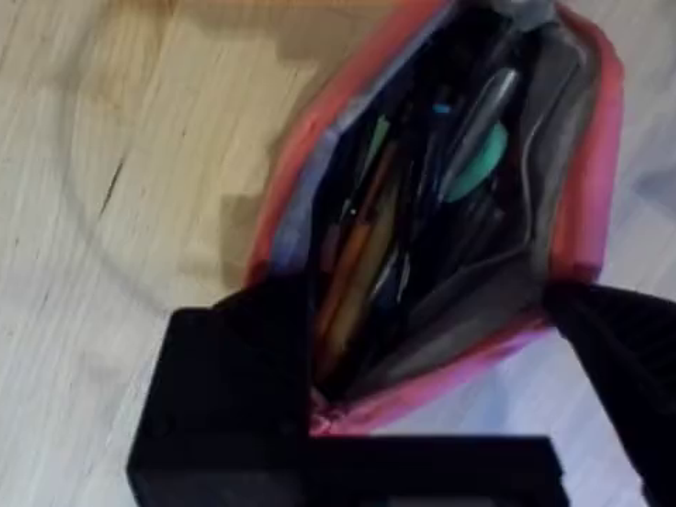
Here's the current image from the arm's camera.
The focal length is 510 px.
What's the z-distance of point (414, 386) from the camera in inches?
About 7.8 inches.
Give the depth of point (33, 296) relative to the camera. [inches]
About 10.2 inches.
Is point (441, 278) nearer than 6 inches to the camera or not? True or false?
False.
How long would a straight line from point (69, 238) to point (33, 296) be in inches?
About 1.5 inches.
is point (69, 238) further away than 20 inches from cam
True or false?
False.
